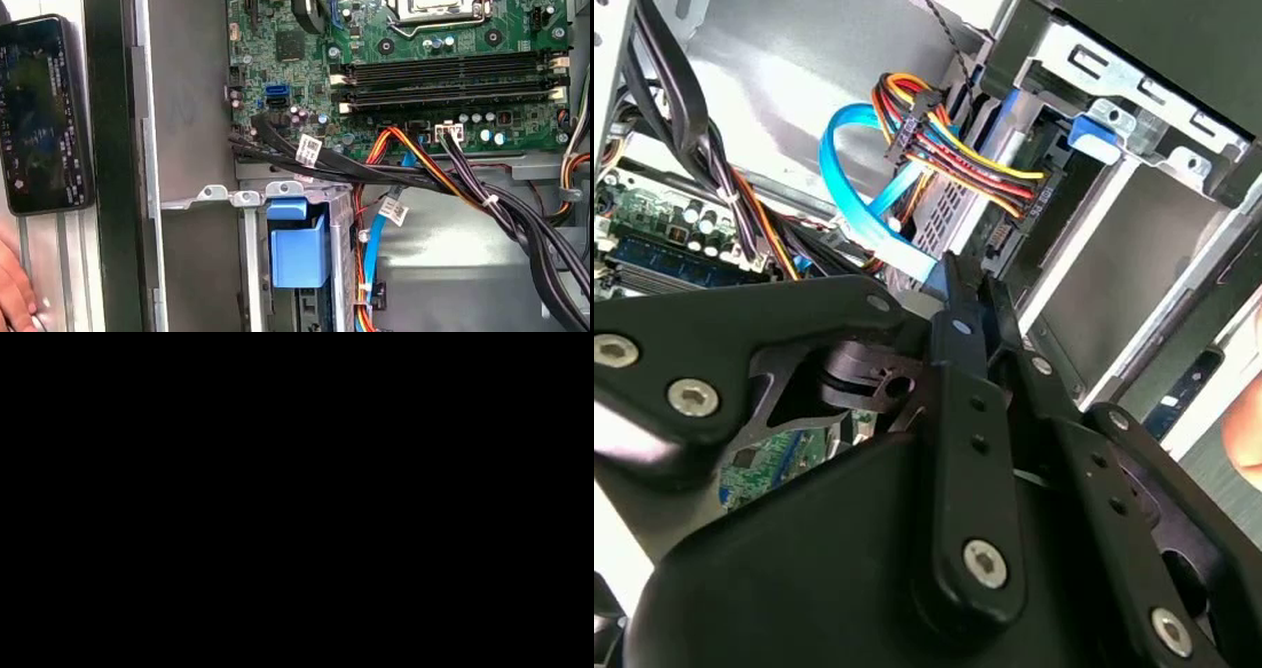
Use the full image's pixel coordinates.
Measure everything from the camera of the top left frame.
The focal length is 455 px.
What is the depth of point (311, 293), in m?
0.206
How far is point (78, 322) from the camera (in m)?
0.403
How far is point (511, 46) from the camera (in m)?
0.315
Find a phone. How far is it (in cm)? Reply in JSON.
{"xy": [33, 115], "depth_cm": 38.4}
